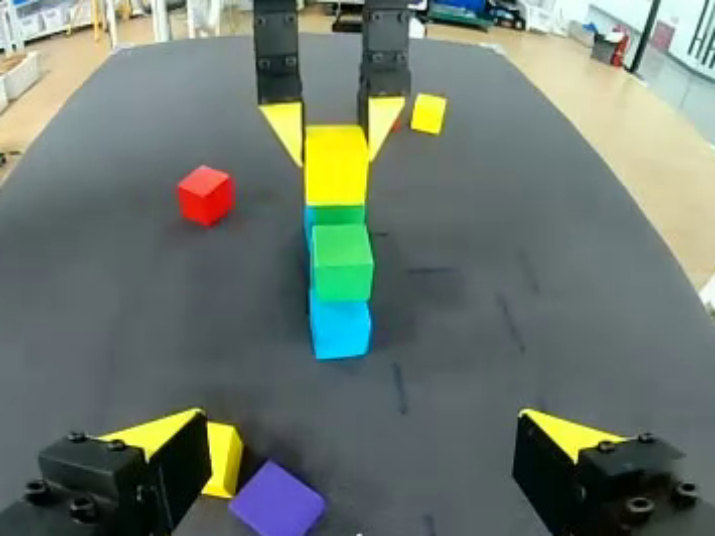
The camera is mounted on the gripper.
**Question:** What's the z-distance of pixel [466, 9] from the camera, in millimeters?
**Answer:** 3407 mm

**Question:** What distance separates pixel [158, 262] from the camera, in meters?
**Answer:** 0.280 m

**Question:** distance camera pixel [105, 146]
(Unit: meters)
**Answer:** 0.377 m

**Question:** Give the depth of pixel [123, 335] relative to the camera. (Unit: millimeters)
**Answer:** 237 mm

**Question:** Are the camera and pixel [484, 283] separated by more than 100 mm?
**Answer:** yes

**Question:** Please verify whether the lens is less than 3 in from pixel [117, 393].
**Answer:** no

